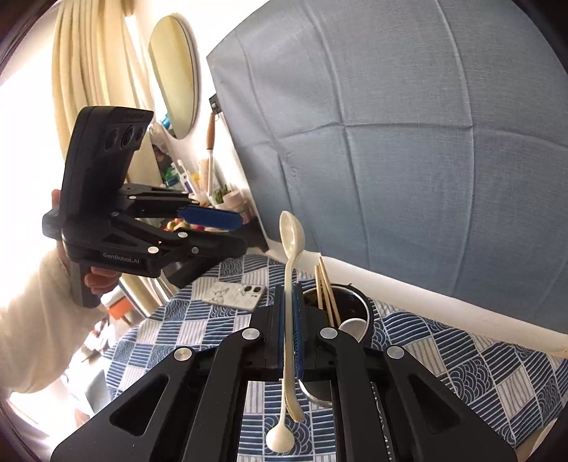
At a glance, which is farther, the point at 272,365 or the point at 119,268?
the point at 119,268

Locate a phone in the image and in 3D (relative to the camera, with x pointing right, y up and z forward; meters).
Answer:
[236, 293], at (-0.113, -0.140, 0.512)

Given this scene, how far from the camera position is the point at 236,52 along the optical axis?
372 millimetres

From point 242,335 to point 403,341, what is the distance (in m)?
0.341

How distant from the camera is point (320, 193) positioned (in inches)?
17.58

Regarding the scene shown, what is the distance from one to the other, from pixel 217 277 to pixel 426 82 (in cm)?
63.9

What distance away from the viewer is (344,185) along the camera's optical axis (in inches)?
15.30

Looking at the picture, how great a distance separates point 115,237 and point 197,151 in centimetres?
79.8

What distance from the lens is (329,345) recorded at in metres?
0.075

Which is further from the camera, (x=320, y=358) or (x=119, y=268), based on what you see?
(x=119, y=268)

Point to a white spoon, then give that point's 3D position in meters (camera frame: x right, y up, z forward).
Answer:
[351, 325], at (0.077, -0.100, 0.221)

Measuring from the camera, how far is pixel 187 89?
2.039 feet

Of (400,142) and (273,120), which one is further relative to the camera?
(273,120)

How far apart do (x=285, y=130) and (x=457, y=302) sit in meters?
0.488

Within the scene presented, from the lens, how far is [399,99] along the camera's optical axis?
0.743ft

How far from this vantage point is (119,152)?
0.402 feet

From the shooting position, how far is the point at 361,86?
0.838 ft

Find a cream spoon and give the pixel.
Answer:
(292, 242)

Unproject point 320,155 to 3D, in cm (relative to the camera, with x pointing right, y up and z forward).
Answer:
(7.0, 15.3, 38.9)

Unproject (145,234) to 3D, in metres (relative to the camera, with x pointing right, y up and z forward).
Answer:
(-0.091, 0.001, 0.124)
